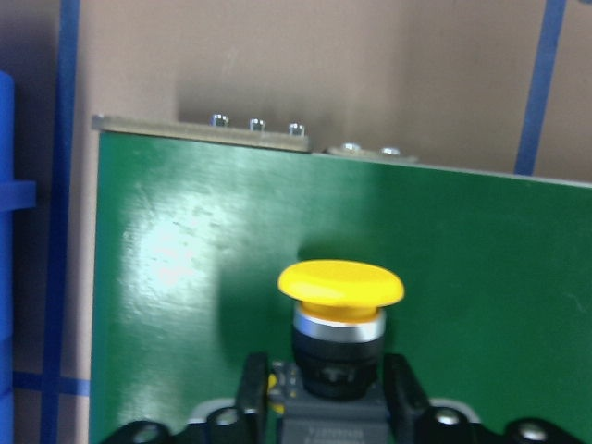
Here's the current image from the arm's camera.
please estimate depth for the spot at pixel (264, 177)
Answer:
6.2 inches
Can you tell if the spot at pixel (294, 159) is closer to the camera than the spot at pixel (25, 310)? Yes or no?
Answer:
yes
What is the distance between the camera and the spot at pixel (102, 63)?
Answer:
8.6 inches
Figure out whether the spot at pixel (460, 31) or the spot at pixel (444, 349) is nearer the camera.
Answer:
the spot at pixel (444, 349)
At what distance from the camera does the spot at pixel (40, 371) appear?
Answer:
9.4 inches
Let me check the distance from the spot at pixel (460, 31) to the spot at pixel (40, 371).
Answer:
11.4 inches
